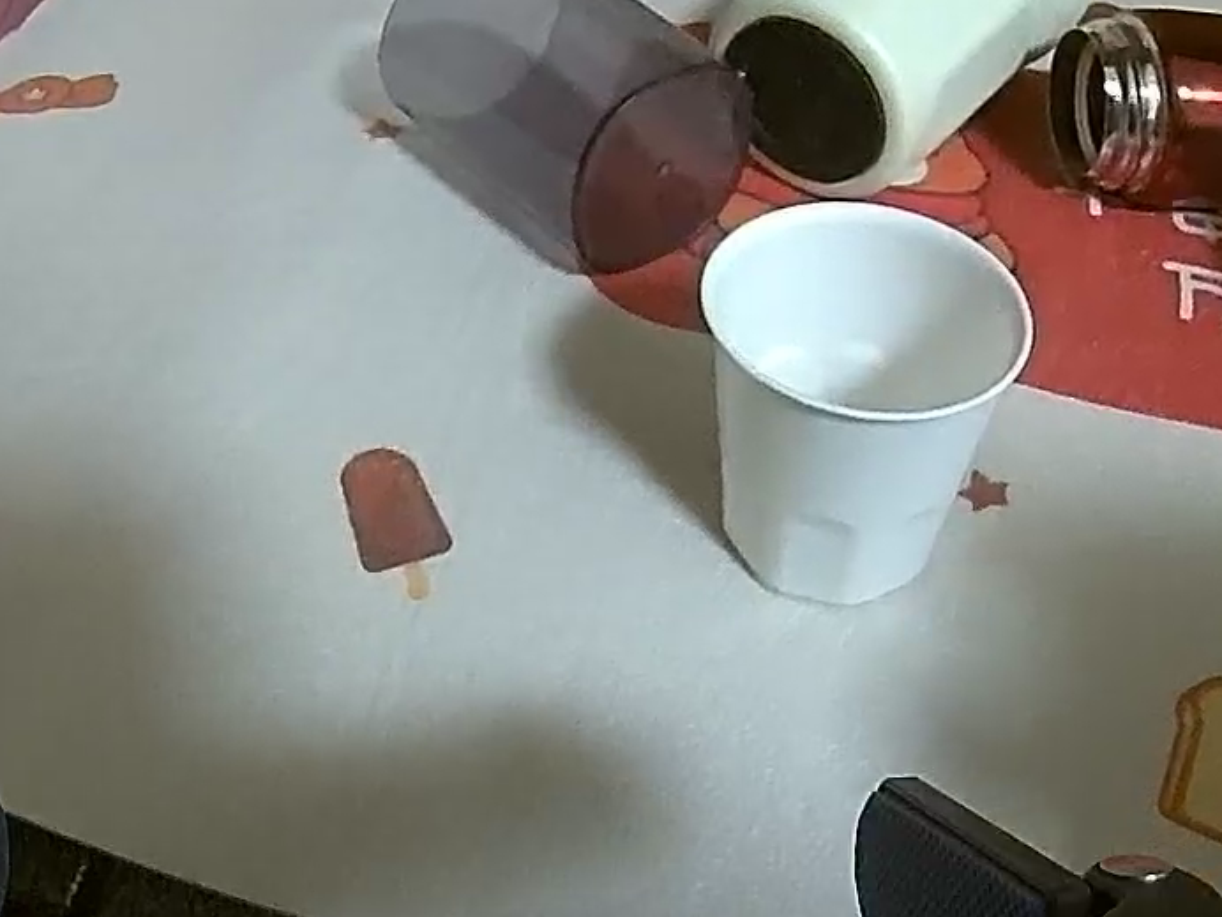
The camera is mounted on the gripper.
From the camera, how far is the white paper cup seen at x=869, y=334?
Depth: 27.7 cm.
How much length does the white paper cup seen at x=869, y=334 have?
8.4 cm, roughly.
